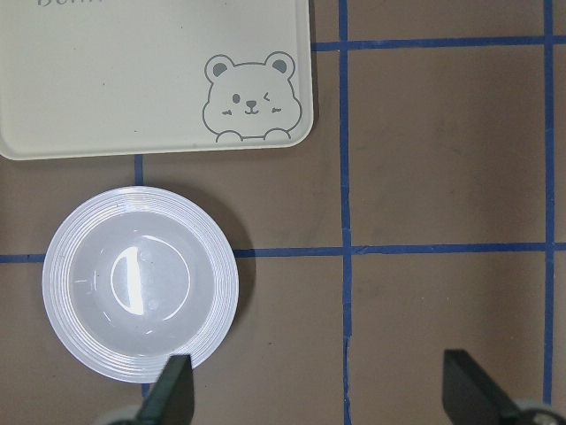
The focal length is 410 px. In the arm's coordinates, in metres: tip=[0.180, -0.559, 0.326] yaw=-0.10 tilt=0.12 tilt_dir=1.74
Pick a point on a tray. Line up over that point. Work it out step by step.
Tray: pixel (104, 77)
Going straight down, the gripper lands at: (305, 267)
Offset right in the image ≈ -0.230 m
Offset up in the image ≈ 0.224 m
Image right, in the arm's axes = (cos(yaw), sin(yaw)) = (cos(-0.10), sin(-0.10)) = (0.995, -0.100)
Image up, in the arm's axes = (-sin(yaw), cos(yaw)) = (0.100, 0.995)
Move = offset right × image right + offset up × image up = -0.230 × (0.995, -0.100) + 0.224 × (0.100, 0.995) = (-0.206, 0.246) m
New position = tip + move = (0.180, -0.559) + (-0.206, 0.246) = (-0.026, -0.313) m
Distance to move = √((-0.206)² + 0.246²) = 0.321 m
Lined up before moving (within 0.02 m)? 0.321 ≥ 0.02, so no
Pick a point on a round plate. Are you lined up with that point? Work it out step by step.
Round plate: pixel (140, 272)
Going straight down, the gripper lands at: (305, 267)
Offset right in the image ≈ -0.194 m
Offset up in the image ≈ -0.003 m
Image right, in the arm's axes = (cos(yaw), sin(yaw)) = (cos(-0.10), sin(-0.10)) = (0.995, -0.100)
Image up, in the arm's axes = (-sin(yaw), cos(yaw)) = (0.100, 0.995)
Move = offset right × image right + offset up × image up = -0.194 × (0.995, -0.100) + (-0.003) × (0.100, 0.995) = (-0.193, 0.016) m
New position = tip + move = (0.180, -0.559) + (-0.193, 0.016) = (-0.013, -0.543) m
Distance to move = √((-0.193)² + 0.016²) = 0.194 m
Lined up (within 0.02 m)? 0.194 ≥ 0.02, so no
